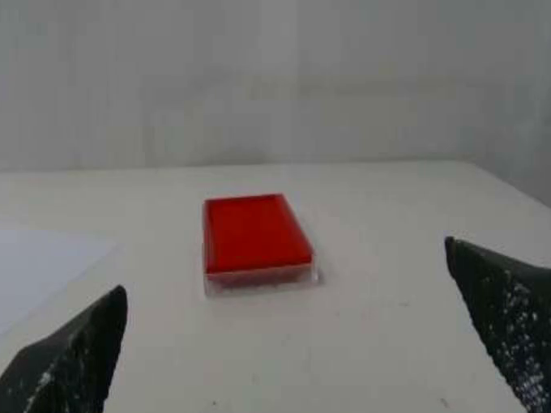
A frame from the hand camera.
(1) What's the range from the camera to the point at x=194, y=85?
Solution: 576 mm
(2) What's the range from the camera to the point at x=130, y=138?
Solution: 591 mm
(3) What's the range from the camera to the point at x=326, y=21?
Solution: 549 mm
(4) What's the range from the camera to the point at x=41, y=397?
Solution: 76 mm
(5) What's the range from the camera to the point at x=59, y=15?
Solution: 539 mm
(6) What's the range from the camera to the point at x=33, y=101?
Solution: 566 mm
